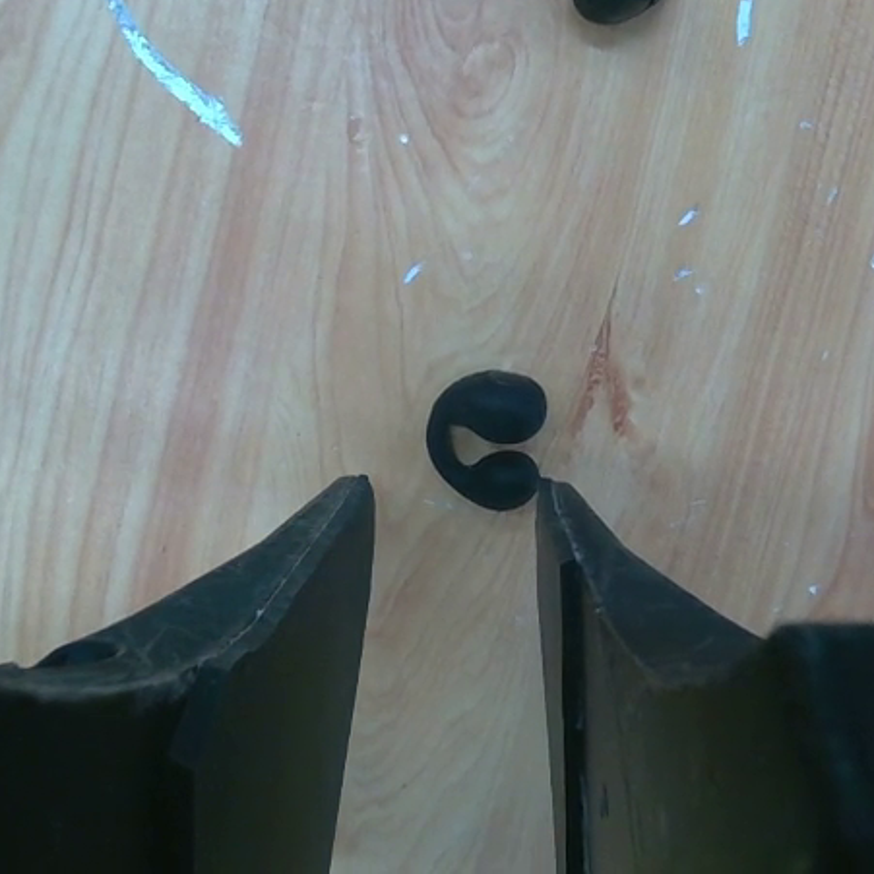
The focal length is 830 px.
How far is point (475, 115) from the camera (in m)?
0.16
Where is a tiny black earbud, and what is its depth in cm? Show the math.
Location: (491, 404)
Edge pixels: (478, 504), (491, 371)
Size in pixels = sqrt((491 - 478)^2 + (504 - 371)^2) = 134 px
Physical size ≈ 2.6 cm
Distance from the camera = focal length * physical size / size in pixels = 830 * 2.6 / 134 = 16.1 cm
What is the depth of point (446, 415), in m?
0.16
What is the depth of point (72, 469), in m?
0.16
